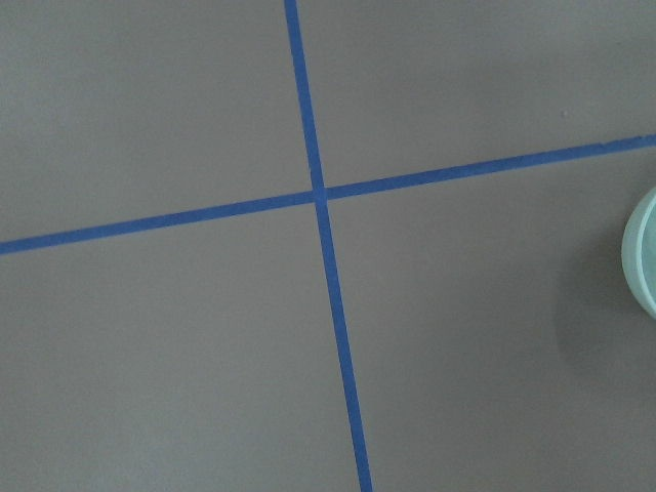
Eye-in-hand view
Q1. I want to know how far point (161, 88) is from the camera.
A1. 389mm.

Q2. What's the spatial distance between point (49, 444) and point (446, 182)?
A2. 392mm.

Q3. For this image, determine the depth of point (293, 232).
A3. 390mm.

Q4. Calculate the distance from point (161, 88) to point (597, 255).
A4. 381mm.

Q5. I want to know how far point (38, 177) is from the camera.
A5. 391mm.

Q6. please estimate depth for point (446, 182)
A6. 389mm.

